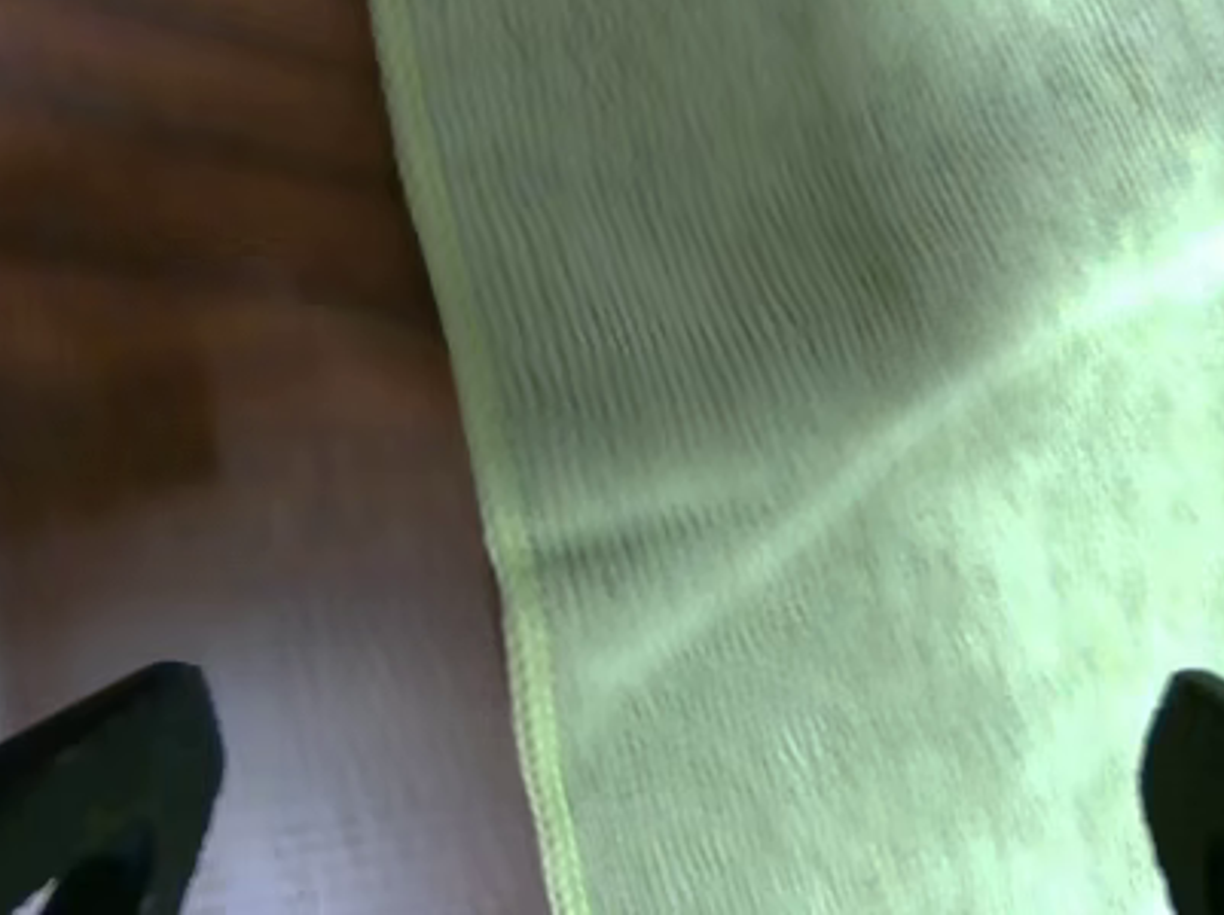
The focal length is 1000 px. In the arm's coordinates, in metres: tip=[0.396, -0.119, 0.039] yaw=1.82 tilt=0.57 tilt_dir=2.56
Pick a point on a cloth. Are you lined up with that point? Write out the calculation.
Cloth: pixel (1021, 166)
Going straight down, the gripper lands at: (516, 576)
Error right in the picture ~ 0.088 m
Error up in the picture ~ 0.062 m
Picture right, in the arm's axes = (cos(yaw), sin(yaw)) = (cos(1.82), sin(1.82)) = (-0.247, 0.969)
Picture up, in the arm's axes = (-sin(yaw), cos(yaw)) = (-0.969, -0.247)
Move = error right * picture right + error up * picture up = 0.088 * (-0.247, 0.969) + 0.062 * (-0.969, -0.247) = (-0.082, 0.070) m
Target = tip + move = (0.396, -0.119) + (-0.082, 0.070) = (0.314, -0.049) m
Distance to move = sqrt((-0.082)**2 + 0.070**2) = 0.108 m
Lined up (within 0.02 m)? 0.108 >= 0.02, so no
